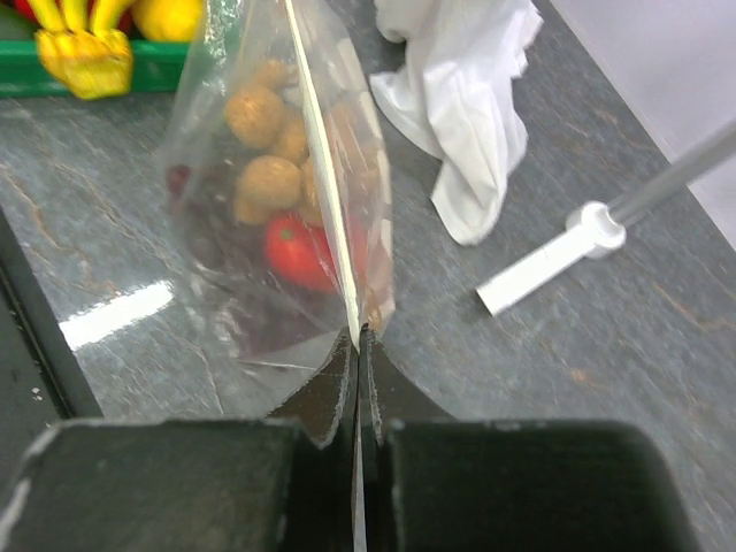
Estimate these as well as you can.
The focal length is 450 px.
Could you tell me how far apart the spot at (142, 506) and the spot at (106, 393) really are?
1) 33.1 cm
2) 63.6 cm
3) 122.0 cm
1) 33.1 cm
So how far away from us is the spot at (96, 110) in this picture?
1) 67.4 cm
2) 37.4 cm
2) 37.4 cm
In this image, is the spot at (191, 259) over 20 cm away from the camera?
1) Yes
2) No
1) Yes
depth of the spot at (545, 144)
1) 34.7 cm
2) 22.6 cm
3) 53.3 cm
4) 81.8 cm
3) 53.3 cm
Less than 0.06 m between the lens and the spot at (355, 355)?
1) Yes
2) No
2) No
